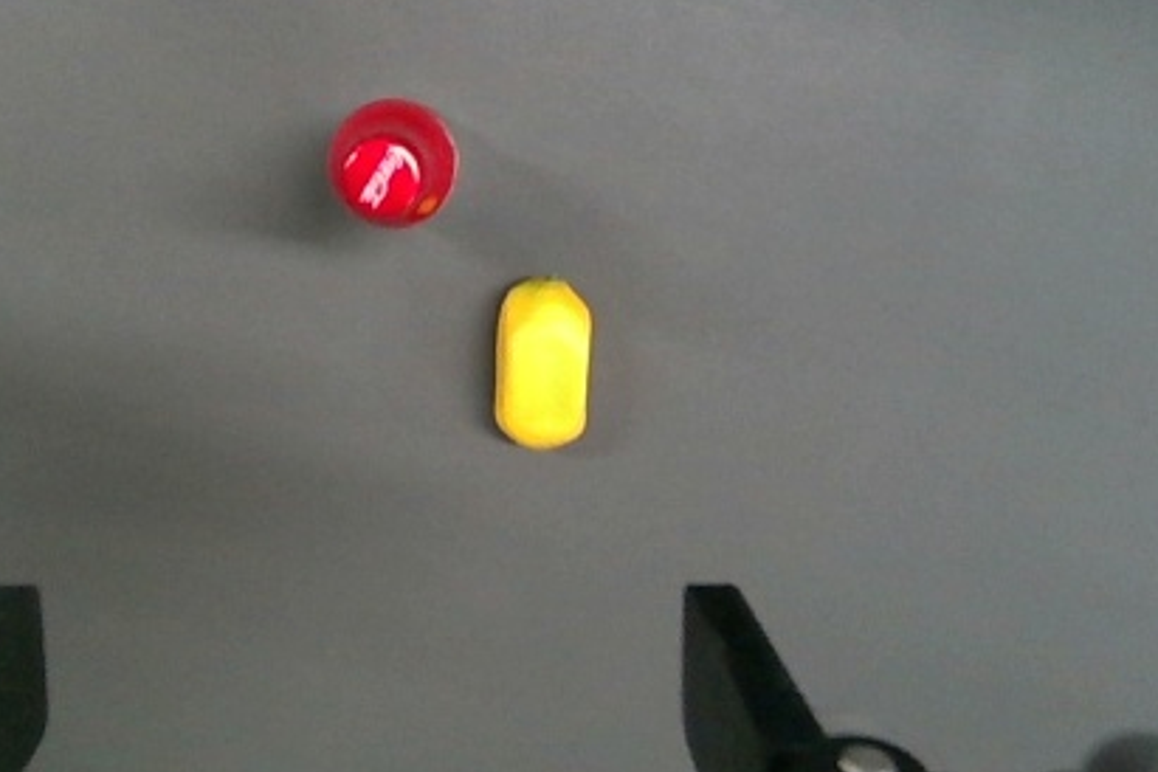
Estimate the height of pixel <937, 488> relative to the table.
0.0 centimeters
